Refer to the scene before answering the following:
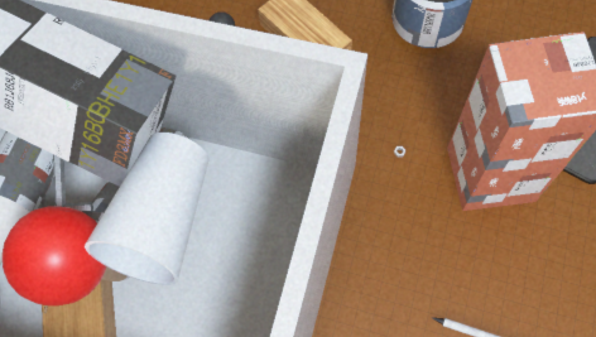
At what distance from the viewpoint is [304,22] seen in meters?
0.75

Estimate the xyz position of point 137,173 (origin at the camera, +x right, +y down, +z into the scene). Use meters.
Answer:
(-0.118, 0.004, 0.519)

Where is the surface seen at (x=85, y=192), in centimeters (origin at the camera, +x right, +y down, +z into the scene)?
(-21.5, 2.4, 71.7)

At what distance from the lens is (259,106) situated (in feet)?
2.03

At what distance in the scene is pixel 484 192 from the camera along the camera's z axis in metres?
0.66

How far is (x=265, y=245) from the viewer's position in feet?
2.27

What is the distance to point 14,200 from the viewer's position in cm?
64.1

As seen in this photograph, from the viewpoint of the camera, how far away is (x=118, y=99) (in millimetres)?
504

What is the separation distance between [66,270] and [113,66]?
6.00 inches

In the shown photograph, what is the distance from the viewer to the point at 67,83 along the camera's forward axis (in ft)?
1.63

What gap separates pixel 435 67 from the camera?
2.493 ft

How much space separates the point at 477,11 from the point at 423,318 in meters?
0.34

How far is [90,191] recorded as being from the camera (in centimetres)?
71.7

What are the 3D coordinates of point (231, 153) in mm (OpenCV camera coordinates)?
(-68, -15, 728)

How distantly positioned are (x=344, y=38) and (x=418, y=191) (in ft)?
0.57
